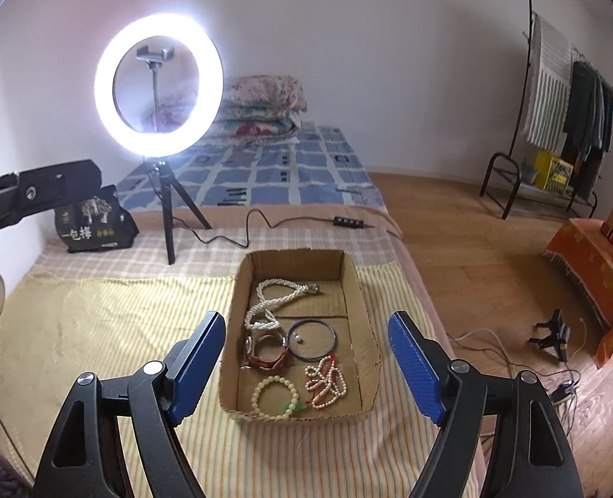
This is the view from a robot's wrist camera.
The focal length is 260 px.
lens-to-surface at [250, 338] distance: 328 mm
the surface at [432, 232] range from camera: 1182 mm
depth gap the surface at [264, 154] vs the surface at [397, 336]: 925 mm
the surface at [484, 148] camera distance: 1569 mm
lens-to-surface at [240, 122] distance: 1056 mm
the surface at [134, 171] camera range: 952 mm
